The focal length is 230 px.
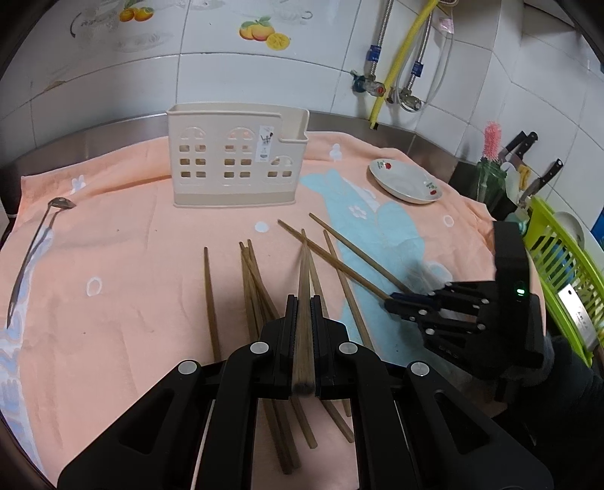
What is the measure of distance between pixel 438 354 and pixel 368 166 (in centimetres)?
46.6

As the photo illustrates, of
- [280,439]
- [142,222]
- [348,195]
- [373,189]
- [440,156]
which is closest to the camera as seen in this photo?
[280,439]

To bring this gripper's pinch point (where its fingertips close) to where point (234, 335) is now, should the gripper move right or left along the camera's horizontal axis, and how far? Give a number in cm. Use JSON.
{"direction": "left", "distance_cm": 6.4}

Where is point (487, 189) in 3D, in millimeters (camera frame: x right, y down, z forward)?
(510, -152, 486)

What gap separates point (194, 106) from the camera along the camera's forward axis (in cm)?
26.0

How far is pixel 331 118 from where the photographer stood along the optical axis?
0.462 m

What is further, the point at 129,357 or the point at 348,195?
the point at 348,195

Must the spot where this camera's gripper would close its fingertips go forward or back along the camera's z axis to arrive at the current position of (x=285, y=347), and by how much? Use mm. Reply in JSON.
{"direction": "back", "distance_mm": 54}

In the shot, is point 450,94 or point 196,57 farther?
point 450,94

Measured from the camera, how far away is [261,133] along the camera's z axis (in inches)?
10.51

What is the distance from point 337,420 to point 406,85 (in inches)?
26.18

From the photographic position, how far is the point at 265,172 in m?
0.310

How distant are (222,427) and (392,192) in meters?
0.485

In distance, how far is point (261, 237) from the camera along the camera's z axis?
29.7cm

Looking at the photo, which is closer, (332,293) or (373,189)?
(332,293)

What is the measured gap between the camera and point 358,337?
8.62 inches

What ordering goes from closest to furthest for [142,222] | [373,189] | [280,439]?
[280,439]
[142,222]
[373,189]

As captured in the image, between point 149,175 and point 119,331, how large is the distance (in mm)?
276

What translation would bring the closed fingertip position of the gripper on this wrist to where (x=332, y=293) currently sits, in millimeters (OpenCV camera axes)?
(32, 21, 125)

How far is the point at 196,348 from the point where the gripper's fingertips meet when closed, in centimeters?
12.1

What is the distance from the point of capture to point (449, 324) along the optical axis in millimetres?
170

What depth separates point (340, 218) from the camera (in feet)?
1.204

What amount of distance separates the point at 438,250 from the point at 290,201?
26.7 cm

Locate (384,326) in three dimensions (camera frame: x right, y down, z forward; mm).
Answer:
(89, 92, 235)

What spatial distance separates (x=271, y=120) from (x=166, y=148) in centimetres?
20.8

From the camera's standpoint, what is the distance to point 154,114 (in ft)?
0.961

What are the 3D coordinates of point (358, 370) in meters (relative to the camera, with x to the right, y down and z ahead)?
(0.016, 0.038, 0.061)
